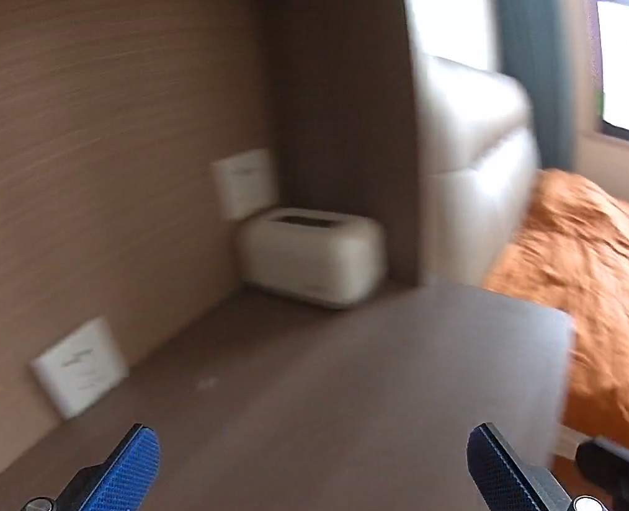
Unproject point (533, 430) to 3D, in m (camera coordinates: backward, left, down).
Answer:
(-0.268, -0.193, 0.143)

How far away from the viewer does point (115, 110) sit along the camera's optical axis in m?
0.344

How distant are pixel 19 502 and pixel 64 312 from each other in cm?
20.4

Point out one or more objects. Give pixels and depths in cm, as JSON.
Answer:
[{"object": "cream tissue box", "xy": [315, 255], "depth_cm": 44.2}]

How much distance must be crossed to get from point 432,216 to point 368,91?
6.96 inches

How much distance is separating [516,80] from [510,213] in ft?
4.259

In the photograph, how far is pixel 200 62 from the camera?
417mm

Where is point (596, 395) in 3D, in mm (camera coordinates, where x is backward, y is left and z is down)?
(-585, -580, 253)

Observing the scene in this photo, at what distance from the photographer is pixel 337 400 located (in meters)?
0.332

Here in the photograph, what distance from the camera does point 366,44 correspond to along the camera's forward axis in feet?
1.316

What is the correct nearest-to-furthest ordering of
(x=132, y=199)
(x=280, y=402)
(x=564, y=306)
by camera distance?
(x=280, y=402), (x=132, y=199), (x=564, y=306)

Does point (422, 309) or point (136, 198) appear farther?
point (422, 309)

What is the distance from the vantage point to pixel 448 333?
0.405 metres

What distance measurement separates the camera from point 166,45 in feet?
1.223

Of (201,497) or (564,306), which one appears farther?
(564,306)

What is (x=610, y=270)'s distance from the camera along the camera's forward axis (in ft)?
3.210

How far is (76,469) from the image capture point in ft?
0.884

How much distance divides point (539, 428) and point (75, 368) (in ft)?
1.513
